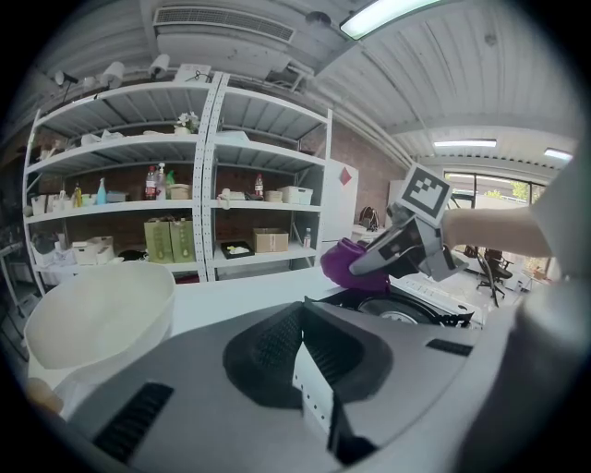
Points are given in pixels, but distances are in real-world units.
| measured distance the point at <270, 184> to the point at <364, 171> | 2.0 meters |
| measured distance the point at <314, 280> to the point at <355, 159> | 2.6 meters |
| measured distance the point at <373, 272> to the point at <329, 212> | 1.3 meters |
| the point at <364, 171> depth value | 2.4 meters |
